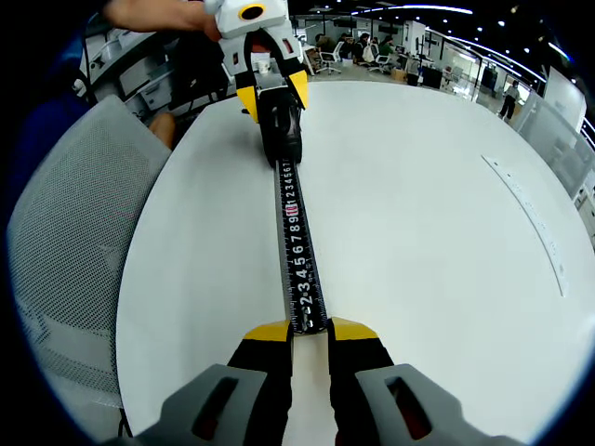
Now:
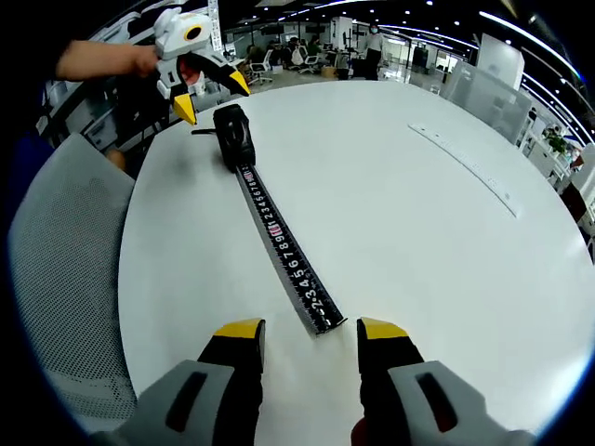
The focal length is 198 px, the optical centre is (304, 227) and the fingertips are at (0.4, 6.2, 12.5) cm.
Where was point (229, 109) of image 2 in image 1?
[280, 92]
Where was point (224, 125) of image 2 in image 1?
[268, 110]
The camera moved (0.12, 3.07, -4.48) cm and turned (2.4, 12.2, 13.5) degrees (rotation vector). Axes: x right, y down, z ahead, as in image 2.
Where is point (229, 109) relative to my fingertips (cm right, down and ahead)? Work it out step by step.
Match in image 1: (280, 92)
Lens distortion: too large to triangulate
Depth by eye ≈ 22.1 cm
Right of the camera ≈ -10.3 cm
Down from the camera ≈ -16.2 cm
From the fingertips = (right, down, depth) - fingertips = (-10.3, -16.2, 22.1) - (0.4, 6.2, 12.5) = (-10.7, -22.4, 9.6) cm
Would the fingertips close on that exact spot? no
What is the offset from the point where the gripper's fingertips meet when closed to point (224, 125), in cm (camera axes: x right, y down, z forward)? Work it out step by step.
Match in image 1: (268, 110)
Lens distortion: too large to triangulate
Depth by eye ≈ 21.8 cm
Right of the camera ≈ -10.4 cm
Down from the camera ≈ -13.3 cm
From the fingertips = (right, down, depth) - fingertips = (-10.4, -13.3, 21.8) - (0.4, 6.2, 12.5) = (-10.8, -19.5, 9.3) cm
Would the fingertips close on that exact spot? no
